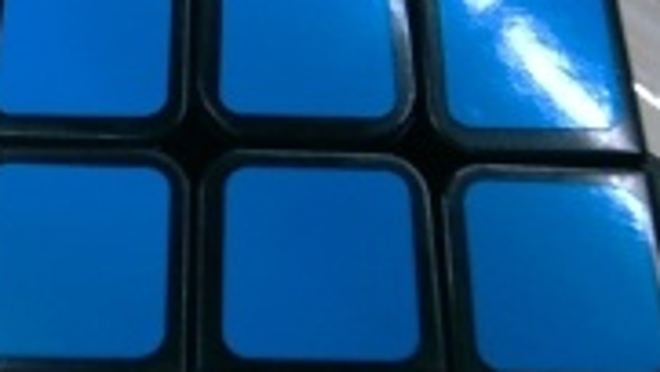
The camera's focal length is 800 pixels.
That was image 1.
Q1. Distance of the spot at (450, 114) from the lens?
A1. 6.8 centimeters

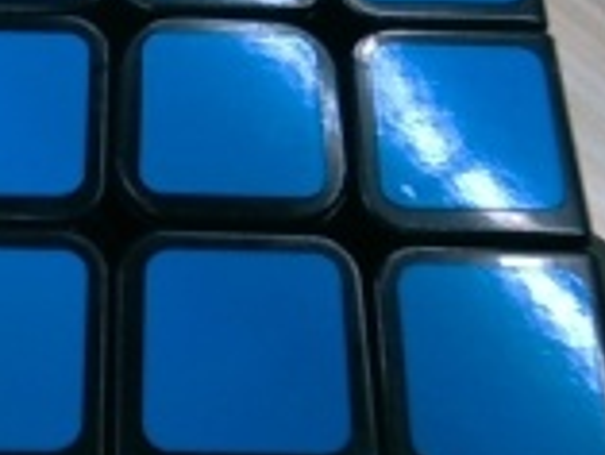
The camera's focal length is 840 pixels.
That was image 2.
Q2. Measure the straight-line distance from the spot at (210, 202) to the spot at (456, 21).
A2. 2.6 centimeters

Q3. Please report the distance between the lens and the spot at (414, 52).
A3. 7.0 centimeters

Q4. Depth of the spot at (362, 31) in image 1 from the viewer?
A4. 6.8 centimeters

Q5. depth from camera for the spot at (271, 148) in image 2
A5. 6.3 centimeters

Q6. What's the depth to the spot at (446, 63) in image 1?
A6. 6.9 centimeters

